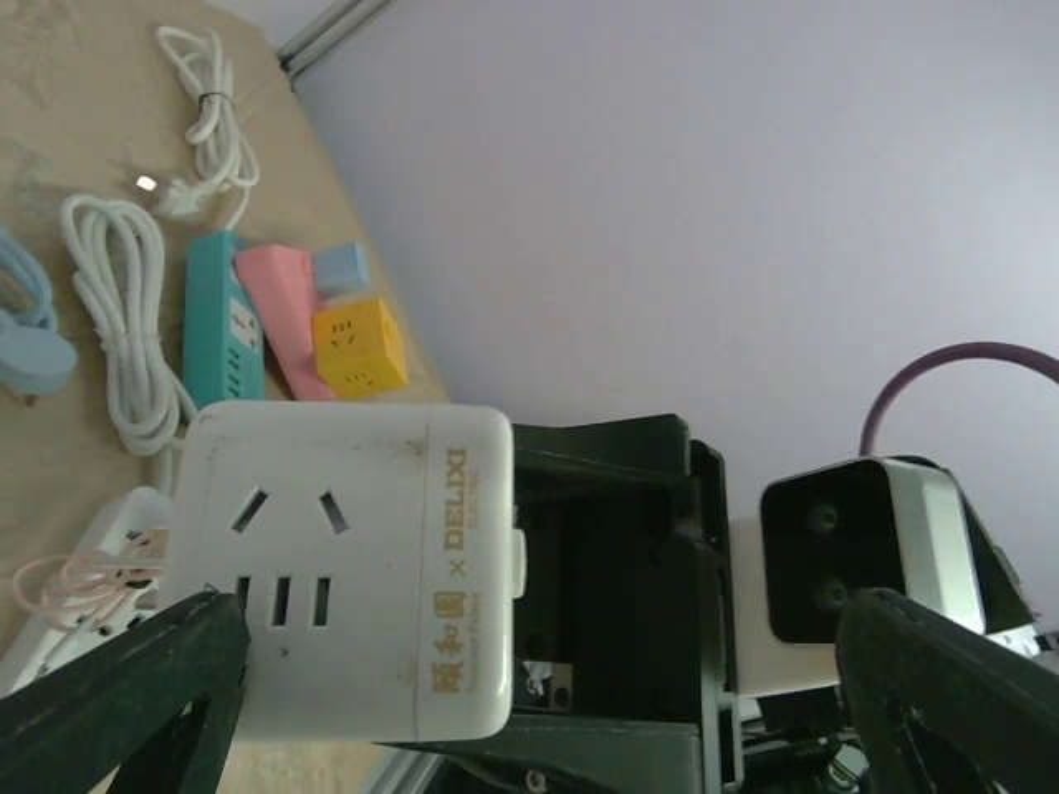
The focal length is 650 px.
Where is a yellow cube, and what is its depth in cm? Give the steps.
Position in the image: (358, 343)
Endpoints: (347, 305), (369, 392)
Span in pixels = sqrt((369 - 347)^2 + (392 - 305)^2) = 90 px
Real span: about 7.3 cm
Depth = focal length * real span / span in pixels = 650 * 7.3 / 90 = 52.7 cm
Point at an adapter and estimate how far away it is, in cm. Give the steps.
Position in the image: (358, 530)
Endpoints: (342, 404), (342, 738)
Span in pixels = 738 - 404 = 334 px
Real span: about 5.6 cm
Depth = focal length * real span / span in pixels = 650 * 5.6 / 334 = 10.9 cm
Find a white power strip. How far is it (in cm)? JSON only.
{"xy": [141, 511], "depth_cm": 35.3}
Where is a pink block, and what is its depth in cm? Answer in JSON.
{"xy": [273, 273], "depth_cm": 48.9}
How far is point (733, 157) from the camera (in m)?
0.702
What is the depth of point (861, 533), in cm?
14.8
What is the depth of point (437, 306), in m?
0.830
